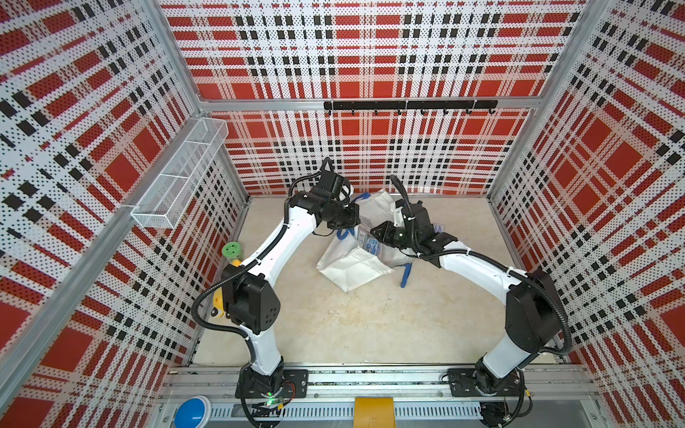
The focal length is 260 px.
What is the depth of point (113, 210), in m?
0.607
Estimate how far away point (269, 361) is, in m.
0.621
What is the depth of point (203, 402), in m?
0.704
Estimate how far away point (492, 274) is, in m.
0.510
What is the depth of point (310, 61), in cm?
82.0
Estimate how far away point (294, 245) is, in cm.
54.7
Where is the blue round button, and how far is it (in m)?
(197, 406), 0.702 m
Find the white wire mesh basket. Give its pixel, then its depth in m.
(161, 205), 0.695 m
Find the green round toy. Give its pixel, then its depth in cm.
(232, 250), 99.5 cm
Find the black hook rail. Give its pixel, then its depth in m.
(375, 105), 0.890 m
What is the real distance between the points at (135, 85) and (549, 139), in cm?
126.1
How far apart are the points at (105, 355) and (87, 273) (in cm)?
21.2
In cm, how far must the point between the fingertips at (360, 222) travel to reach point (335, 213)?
16.3
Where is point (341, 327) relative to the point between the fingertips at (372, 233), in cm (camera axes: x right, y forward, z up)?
-10.3, 0.0, -30.8
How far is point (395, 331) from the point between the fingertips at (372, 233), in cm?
32.9
